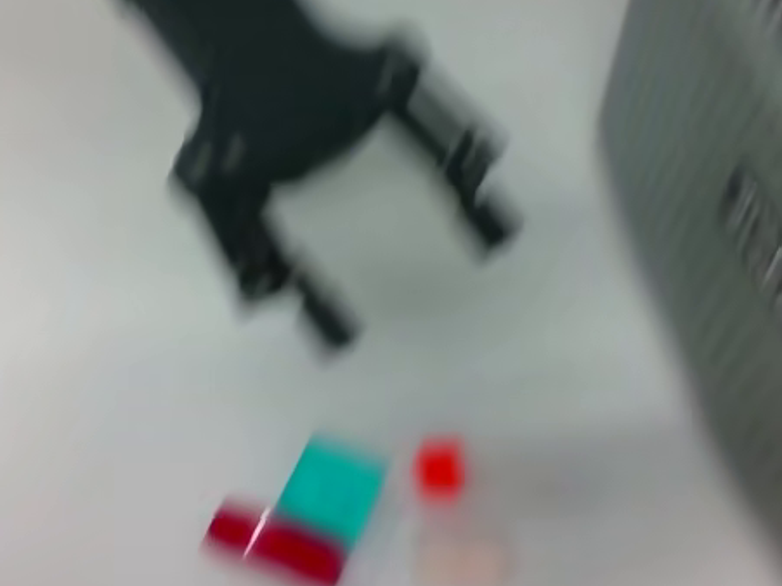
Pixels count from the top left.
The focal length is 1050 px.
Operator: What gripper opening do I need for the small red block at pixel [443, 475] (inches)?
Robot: 0.7 inches
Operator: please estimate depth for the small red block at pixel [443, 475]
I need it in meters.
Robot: 0.394 meters
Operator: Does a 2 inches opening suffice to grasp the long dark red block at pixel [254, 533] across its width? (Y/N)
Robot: Y
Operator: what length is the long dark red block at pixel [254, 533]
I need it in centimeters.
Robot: 5.0 centimeters
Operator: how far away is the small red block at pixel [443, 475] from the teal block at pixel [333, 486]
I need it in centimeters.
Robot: 4.2 centimeters
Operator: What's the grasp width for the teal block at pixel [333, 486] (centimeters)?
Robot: 3.1 centimeters
